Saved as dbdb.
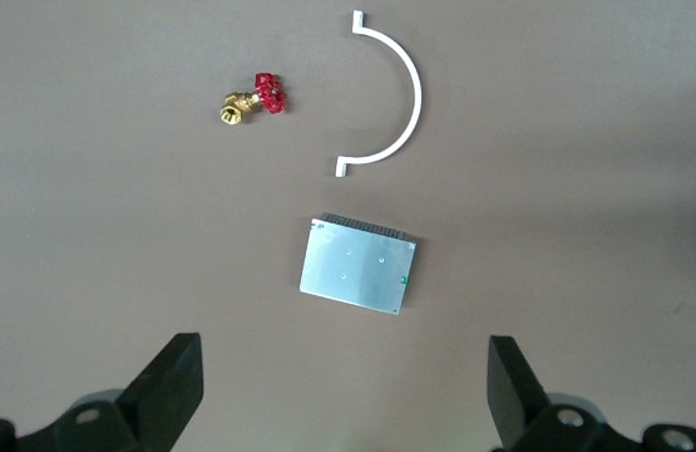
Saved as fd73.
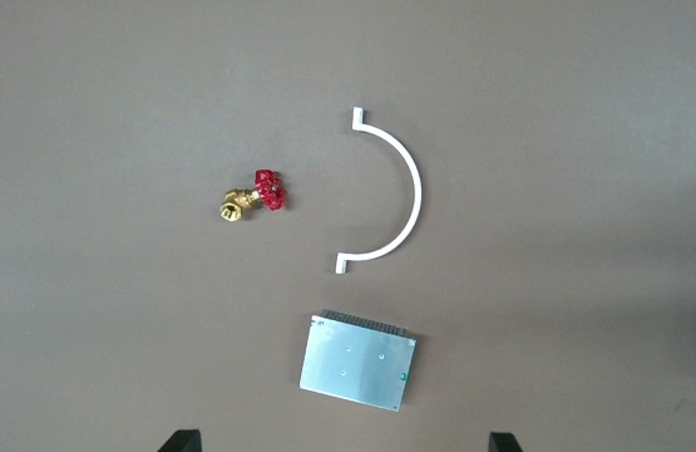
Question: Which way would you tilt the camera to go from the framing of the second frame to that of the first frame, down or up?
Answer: down

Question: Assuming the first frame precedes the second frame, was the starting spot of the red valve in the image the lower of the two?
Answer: no

